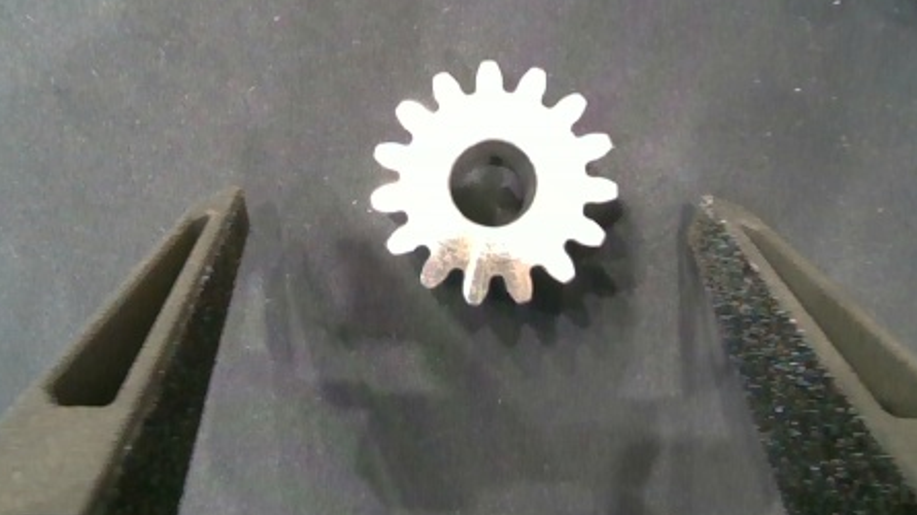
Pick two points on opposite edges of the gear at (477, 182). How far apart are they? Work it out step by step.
Physical span ≈ 3.8 cm
Endpoints: (400, 176), (614, 194)
Span in pixels = √((614 − 400)² + (194 − 176)²) = 215 px
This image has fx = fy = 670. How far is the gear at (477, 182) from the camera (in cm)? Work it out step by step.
Depth = focal length × physical span ÷ span in pixels = 670 × 3.8 ÷ 215 = 11.8 cm
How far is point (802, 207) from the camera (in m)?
0.141
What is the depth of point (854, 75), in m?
0.140
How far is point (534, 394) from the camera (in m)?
0.145
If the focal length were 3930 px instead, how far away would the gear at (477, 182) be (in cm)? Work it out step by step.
Depth = focal length × physical span ÷ span in pixels = 3930 × 3.8 ÷ 215 = 69.5 cm
